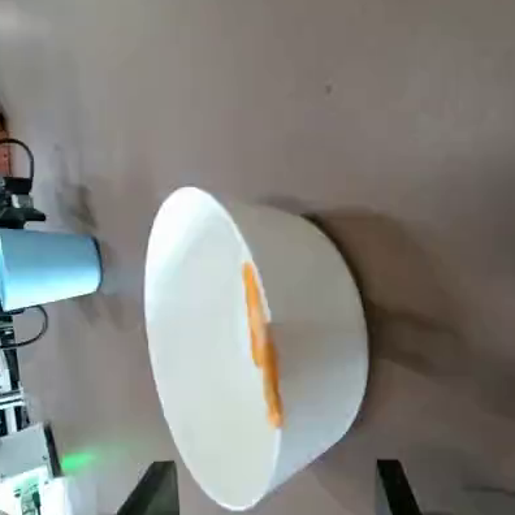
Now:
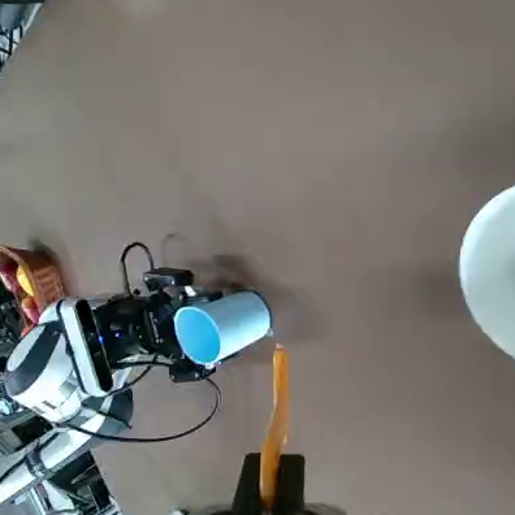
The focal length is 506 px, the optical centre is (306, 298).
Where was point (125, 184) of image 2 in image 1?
[40, 69]
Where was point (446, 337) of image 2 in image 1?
hidden
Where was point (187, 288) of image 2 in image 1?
[16, 203]
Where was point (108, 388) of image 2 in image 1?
out of view
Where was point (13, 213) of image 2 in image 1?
out of view
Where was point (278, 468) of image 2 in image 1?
on the gripper
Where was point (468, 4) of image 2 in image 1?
out of view
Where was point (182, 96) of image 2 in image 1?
out of view
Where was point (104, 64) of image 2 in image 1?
out of view
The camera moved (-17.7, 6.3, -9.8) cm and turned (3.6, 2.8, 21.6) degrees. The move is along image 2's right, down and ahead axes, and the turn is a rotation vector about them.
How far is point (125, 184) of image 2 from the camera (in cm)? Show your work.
Same point in image 1: (40, 69)
Lens distortion: small
Corrected for the turn = (40, 69) rotated by (-3.6, -2.8, -21.6) degrees = (-48, 218)
Disparity in x = -48 - 125 = -173 px
Pixels from centre = -48 - 306 = -354 px
Depth = (focal length * move right - pixels from centre * move ahead) / disparity = (506 * (-17.7) - (-354) * (-9.8)) / (-173) = (-8956.2 - 3469.2) / (-173) = -12425.4 / (-173) = 71.8 cm
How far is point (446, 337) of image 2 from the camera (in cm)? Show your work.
Same point in image 1: hidden, so can't triangulate
Depth ~ 41.1 cm
